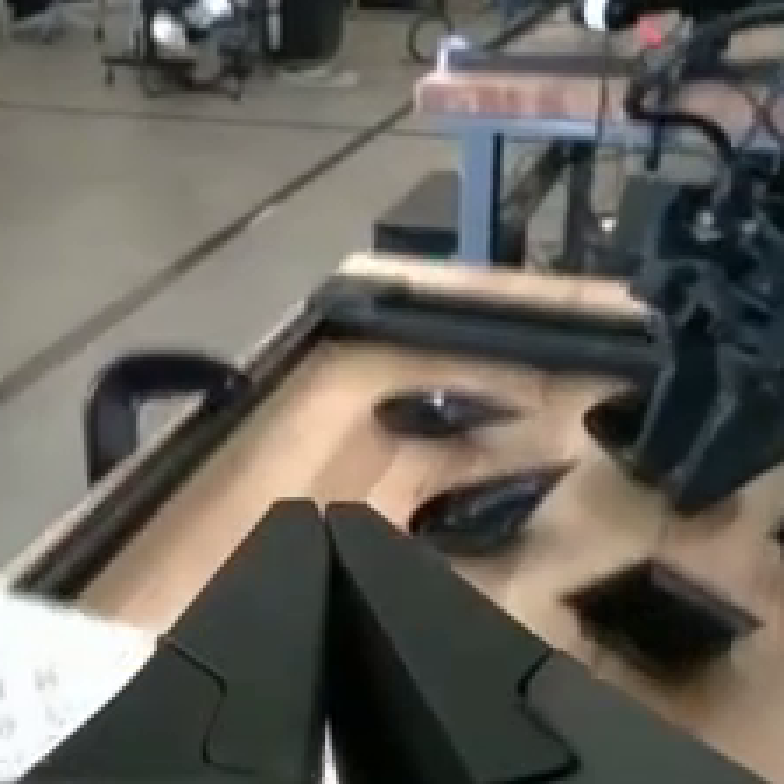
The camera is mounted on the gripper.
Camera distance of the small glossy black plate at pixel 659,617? 0.496 meters.
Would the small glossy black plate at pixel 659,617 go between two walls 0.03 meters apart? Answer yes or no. No.
